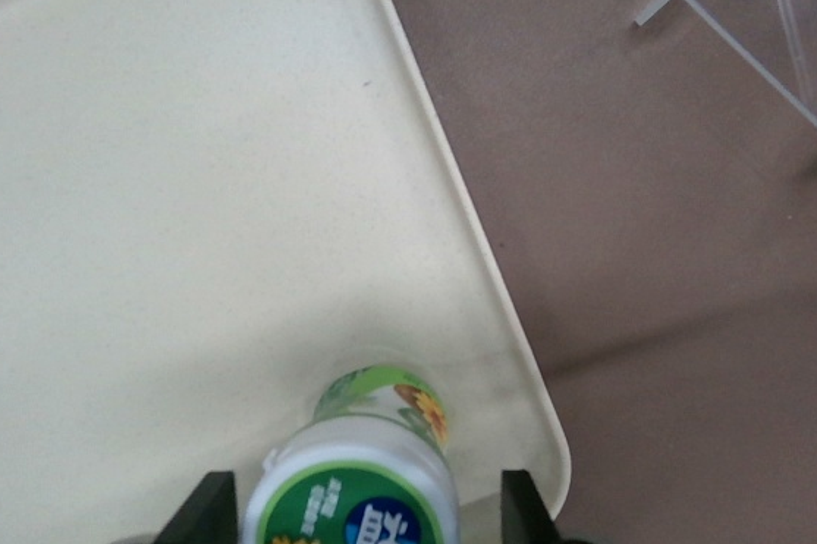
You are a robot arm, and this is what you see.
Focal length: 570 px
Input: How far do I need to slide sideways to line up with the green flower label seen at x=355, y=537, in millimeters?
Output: left by 3 millimetres
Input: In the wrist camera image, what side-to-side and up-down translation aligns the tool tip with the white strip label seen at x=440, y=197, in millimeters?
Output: no white strip label in view
